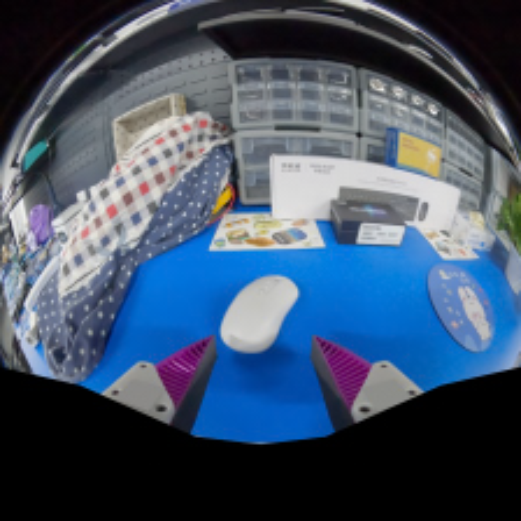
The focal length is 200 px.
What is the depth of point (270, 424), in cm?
14.1
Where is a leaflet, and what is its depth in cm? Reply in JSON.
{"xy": [263, 233], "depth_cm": 39.8}
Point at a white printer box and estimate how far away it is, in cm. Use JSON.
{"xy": [345, 187], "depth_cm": 37.5}
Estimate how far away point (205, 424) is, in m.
0.14
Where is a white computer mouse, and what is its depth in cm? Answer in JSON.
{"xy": [259, 312], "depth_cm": 21.7}
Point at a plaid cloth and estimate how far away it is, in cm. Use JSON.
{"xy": [129, 222], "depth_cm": 29.6}
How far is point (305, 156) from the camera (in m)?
0.36
